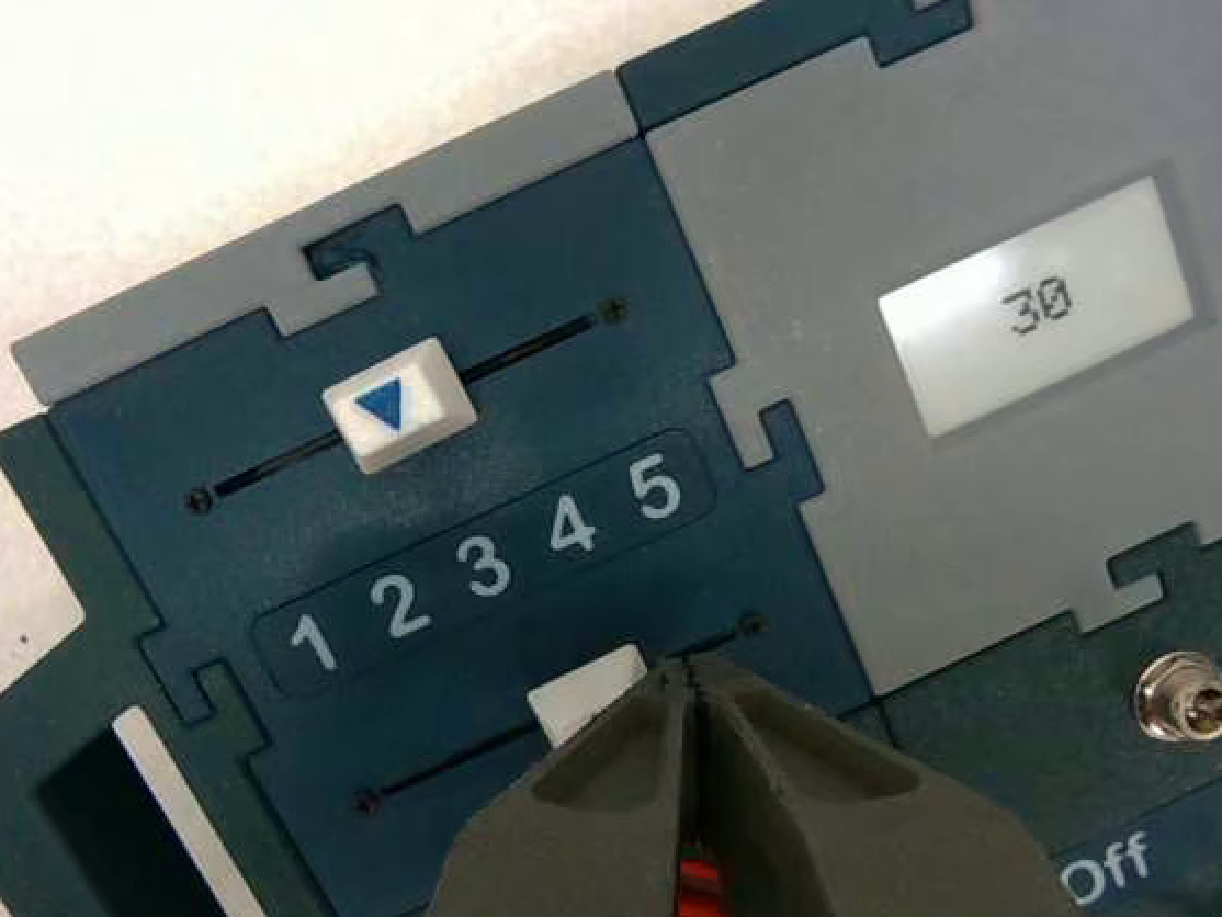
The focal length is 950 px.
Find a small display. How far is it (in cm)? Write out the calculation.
Pixel: (1021, 317)
Endpoints: (904, 369), (1177, 248)
Span in the image = √((1177 - 904)² + (369 - 248)²) = 299 px
Physical span ≈ 4.9 cm
Depth = focal length × physical span / span in the image = 950 × 4.9 / 299 = 15.6 cm
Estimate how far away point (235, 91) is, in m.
0.15
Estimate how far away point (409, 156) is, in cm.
15.7
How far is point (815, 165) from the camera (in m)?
0.15
